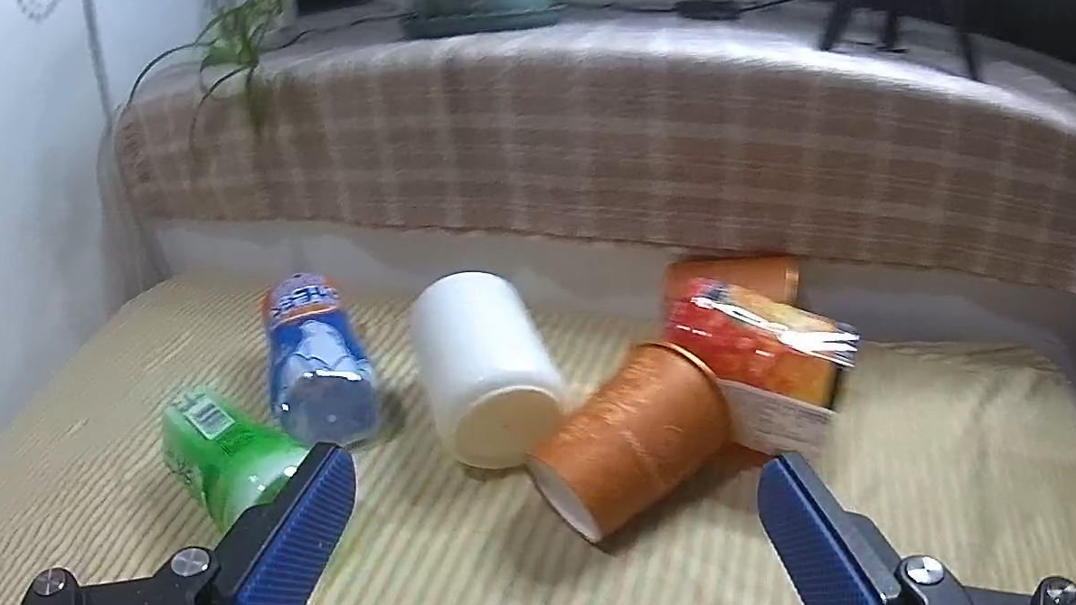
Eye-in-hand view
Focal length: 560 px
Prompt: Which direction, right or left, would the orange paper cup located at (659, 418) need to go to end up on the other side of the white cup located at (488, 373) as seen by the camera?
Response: left

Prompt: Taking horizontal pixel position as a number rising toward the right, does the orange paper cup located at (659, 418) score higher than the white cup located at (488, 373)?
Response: yes

